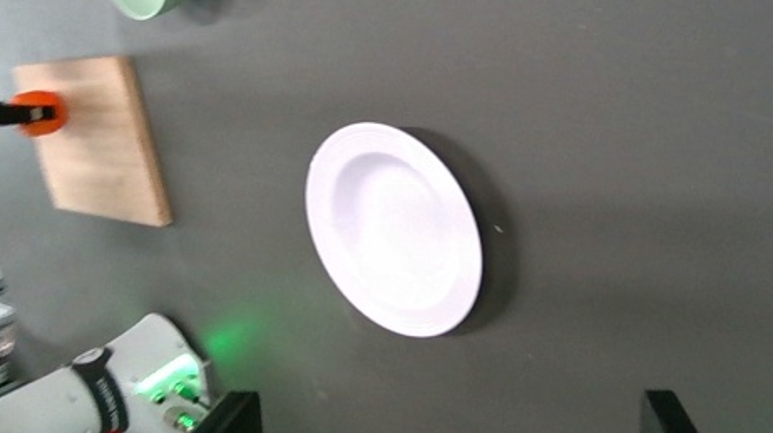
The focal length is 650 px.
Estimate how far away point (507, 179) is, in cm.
57.5
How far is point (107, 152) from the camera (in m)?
0.95
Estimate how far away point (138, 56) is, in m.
0.85
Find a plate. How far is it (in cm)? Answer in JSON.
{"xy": [394, 224], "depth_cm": 65.8}
